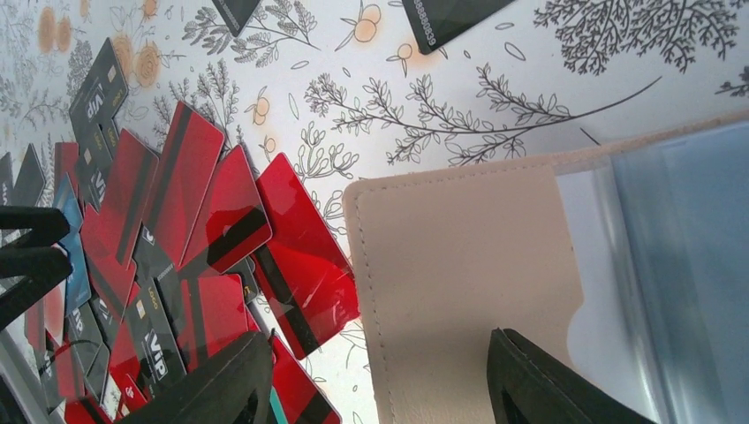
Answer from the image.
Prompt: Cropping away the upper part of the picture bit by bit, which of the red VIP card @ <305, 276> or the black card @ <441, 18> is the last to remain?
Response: the red VIP card

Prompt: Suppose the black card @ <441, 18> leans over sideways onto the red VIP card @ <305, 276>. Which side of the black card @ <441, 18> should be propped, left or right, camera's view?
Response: left

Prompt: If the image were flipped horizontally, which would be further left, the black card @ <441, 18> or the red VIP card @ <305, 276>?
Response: the black card

